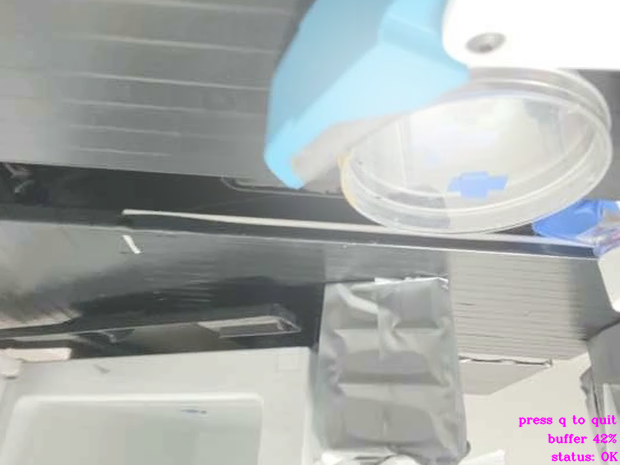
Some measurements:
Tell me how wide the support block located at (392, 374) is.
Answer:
About 3.7 inches
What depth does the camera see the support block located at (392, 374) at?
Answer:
About 12.7 inches
